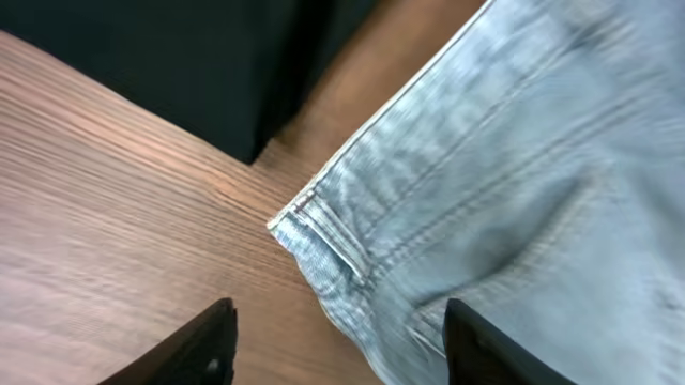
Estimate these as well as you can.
[INFO] gripper tip distance to the black garment at 217,62: 10.1 cm
